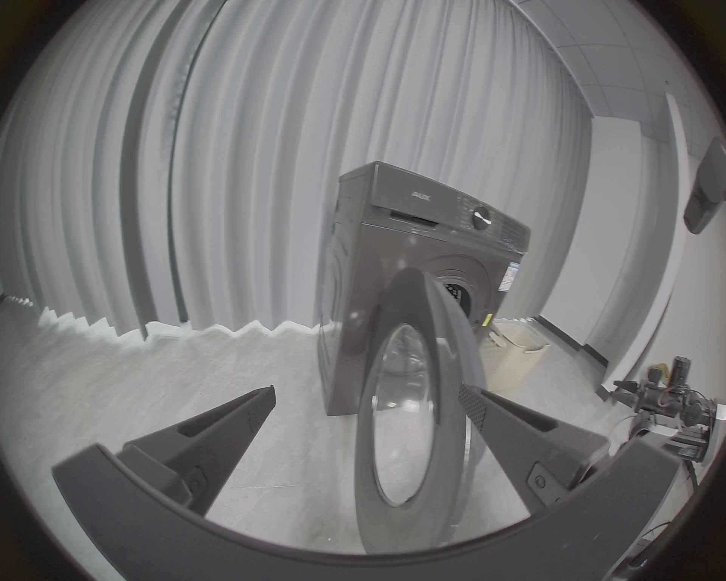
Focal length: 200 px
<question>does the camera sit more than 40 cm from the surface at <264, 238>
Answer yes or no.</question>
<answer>yes</answer>
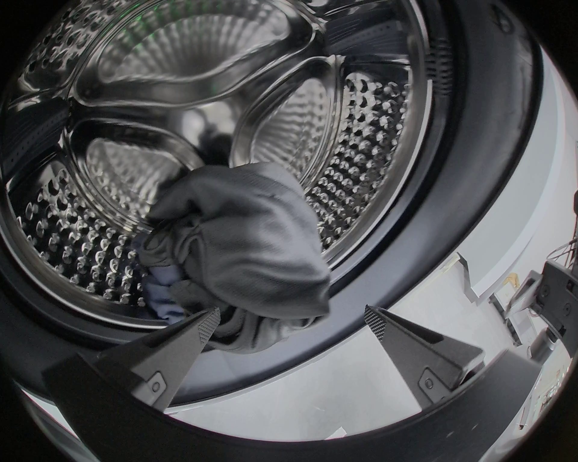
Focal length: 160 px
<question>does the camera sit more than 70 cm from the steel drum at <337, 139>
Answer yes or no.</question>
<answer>no</answer>
